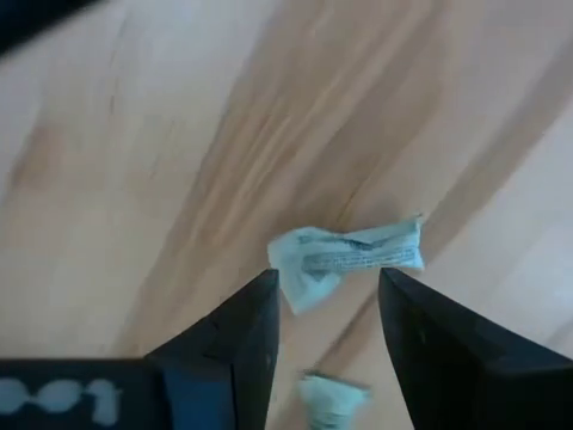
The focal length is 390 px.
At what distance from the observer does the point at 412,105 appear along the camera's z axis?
0.448 feet

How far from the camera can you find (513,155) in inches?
5.67

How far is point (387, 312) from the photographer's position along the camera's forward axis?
0.099 m

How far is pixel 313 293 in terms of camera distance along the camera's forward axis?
0.482 ft

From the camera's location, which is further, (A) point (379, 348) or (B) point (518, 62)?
(A) point (379, 348)

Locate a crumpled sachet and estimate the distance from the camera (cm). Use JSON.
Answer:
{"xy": [346, 253], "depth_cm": 14.2}

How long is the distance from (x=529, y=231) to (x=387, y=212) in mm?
61

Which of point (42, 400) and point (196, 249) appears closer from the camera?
point (42, 400)

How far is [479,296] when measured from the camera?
162 mm

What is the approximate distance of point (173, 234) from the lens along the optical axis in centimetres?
14.6

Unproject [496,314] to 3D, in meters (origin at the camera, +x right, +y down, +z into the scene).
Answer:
(0.092, 0.044, 0.165)

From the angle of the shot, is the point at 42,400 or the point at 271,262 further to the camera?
the point at 271,262

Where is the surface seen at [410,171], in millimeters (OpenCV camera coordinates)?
(46, -16, 144)

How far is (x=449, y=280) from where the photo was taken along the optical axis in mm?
159

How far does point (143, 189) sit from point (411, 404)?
11.0 centimetres

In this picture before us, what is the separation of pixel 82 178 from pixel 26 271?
0.044 m

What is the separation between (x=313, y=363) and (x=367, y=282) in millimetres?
44

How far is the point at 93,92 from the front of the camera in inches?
5.12
